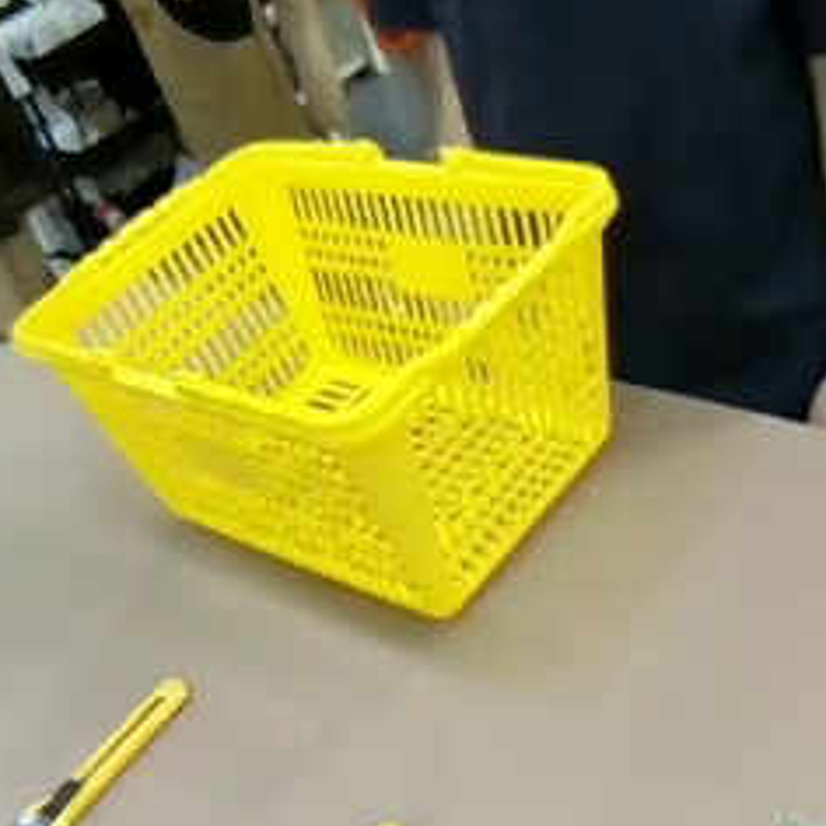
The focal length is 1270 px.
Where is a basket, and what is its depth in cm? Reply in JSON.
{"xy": [341, 344], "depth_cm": 99.5}
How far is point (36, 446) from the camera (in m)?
1.085
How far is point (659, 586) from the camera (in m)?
0.732
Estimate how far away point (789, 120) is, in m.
0.835
